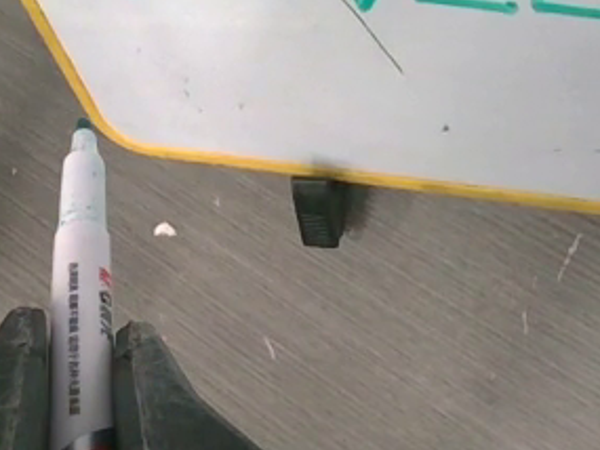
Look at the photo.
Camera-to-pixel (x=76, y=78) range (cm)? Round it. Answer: 33 centimetres.
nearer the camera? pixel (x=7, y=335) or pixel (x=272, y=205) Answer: Pixel (x=7, y=335).
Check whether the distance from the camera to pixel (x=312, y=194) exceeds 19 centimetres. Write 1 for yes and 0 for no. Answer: 1
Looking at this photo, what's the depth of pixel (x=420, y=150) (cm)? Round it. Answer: 31 centimetres.
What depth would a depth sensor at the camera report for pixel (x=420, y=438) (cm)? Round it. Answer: 35 centimetres.
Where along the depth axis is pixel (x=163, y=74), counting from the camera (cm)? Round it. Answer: 32 centimetres.
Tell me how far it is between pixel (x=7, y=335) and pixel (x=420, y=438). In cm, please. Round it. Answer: 25 centimetres.
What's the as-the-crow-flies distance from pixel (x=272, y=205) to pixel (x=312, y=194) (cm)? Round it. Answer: 4 centimetres.
